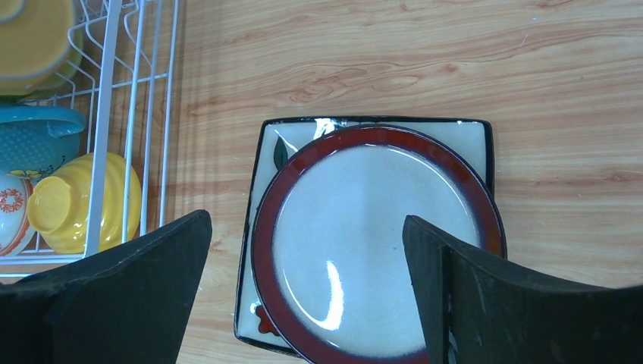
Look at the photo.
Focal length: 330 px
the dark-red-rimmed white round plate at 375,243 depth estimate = 0.270 metres.
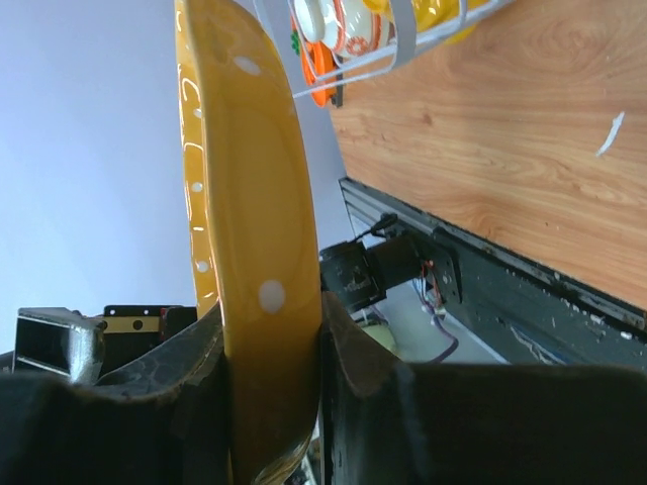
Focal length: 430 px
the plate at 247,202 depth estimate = 0.093 metres.
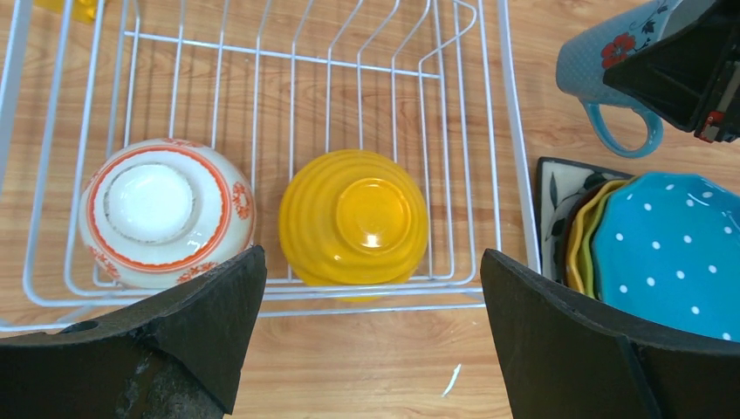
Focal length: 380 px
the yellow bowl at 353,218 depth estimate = 0.263 metres.
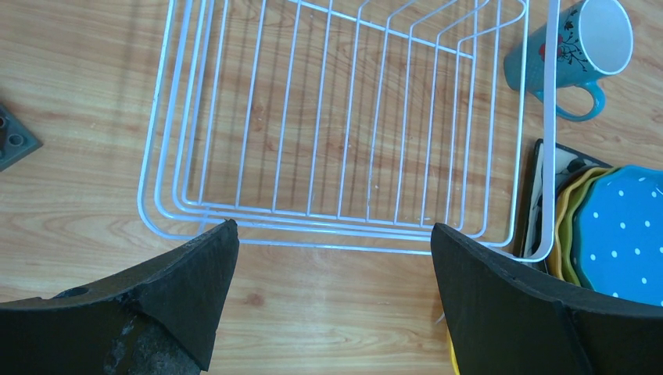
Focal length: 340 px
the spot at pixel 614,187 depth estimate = 0.390 metres.
